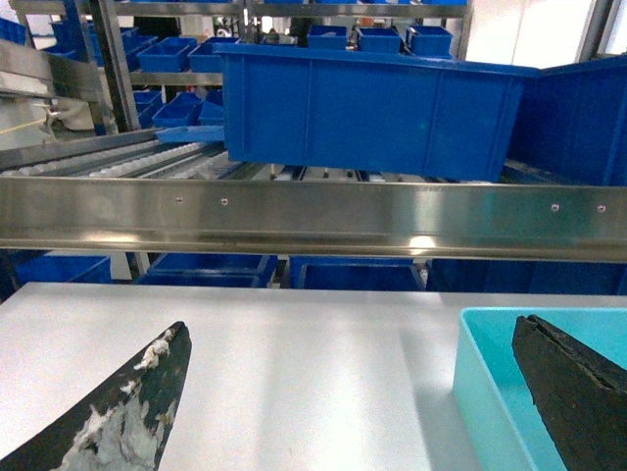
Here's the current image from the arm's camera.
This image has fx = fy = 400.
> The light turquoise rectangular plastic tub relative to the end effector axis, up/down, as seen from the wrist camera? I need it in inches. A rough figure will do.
Shift 7 in down to line up.
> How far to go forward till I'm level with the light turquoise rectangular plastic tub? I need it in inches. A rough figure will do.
4 in.
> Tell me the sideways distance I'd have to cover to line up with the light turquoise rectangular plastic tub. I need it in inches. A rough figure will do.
About 5 in right, I think.
